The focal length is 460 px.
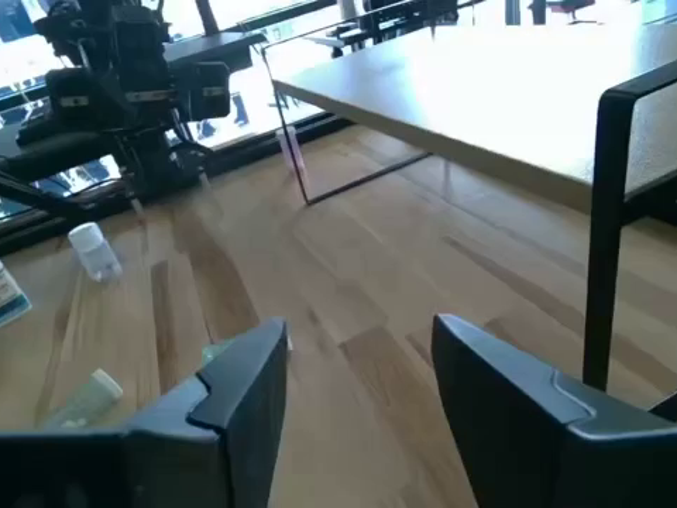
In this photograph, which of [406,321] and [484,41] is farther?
[484,41]

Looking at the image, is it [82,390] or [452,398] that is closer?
[452,398]

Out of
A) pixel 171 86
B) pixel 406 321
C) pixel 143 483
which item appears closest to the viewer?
pixel 143 483

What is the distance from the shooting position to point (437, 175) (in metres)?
0.53

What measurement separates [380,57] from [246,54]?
2.367ft

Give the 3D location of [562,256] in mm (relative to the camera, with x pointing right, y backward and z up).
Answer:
(177, -366, -2)

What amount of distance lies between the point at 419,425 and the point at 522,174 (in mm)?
158

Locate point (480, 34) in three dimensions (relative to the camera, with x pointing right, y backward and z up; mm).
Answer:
(127, -413, 198)

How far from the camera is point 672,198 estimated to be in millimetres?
157

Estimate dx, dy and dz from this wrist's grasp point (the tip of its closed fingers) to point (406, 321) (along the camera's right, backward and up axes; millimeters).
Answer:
(44, -231, -31)

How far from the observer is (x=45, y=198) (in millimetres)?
623

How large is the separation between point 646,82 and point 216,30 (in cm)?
141.0

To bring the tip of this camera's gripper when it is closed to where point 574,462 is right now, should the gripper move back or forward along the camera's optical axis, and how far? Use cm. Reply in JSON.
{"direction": "back", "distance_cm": 5.2}

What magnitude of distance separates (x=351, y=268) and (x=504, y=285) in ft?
0.42

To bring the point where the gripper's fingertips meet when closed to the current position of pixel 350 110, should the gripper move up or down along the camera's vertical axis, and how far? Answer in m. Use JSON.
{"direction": "up", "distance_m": 0.117}

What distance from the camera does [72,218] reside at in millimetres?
649

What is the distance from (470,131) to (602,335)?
107 mm

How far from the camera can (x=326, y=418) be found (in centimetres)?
28.3

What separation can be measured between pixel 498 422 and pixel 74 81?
1.780ft

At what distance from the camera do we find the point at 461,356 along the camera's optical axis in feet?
0.29

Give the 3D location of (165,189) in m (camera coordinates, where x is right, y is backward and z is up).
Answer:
(-0.262, -0.680, 0.097)

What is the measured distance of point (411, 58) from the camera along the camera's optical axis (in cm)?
38.7

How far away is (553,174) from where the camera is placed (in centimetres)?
17.0

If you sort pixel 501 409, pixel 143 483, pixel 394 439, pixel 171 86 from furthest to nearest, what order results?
pixel 171 86 → pixel 394 439 → pixel 501 409 → pixel 143 483

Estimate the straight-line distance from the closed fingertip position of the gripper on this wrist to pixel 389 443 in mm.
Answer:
177

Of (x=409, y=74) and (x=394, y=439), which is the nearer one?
(x=394, y=439)

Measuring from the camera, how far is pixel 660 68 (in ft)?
0.45
